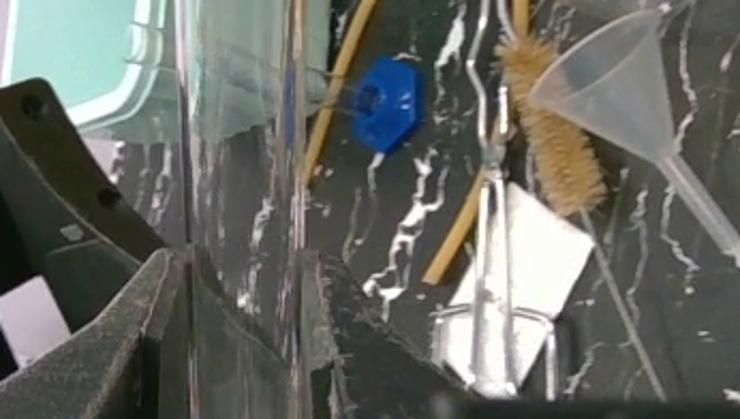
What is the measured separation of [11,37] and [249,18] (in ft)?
1.82

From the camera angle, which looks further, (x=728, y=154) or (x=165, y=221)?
(x=165, y=221)

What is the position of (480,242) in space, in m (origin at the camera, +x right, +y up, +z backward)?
(0.053, -0.016, -0.469)

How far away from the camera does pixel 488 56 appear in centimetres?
48.4

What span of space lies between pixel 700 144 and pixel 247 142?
0.30 meters

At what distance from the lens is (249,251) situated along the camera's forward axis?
139 millimetres

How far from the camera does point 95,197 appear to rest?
23.0cm

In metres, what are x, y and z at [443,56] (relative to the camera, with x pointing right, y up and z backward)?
(0.039, 0.084, -0.509)

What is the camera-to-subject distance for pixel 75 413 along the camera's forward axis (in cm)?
8.0

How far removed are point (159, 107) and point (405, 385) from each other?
1.475ft

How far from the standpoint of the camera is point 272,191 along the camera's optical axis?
138 mm

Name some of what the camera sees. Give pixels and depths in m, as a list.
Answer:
- funnel [627, 88]: 0.390 m
- brush [552, 142]: 0.425 m

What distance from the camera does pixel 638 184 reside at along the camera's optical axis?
1.347ft

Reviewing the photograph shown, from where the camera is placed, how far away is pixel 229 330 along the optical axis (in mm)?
141

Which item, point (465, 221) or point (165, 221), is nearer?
point (465, 221)

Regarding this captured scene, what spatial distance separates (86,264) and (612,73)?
0.815ft

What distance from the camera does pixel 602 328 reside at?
1.368 ft

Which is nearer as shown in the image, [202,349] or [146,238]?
[202,349]
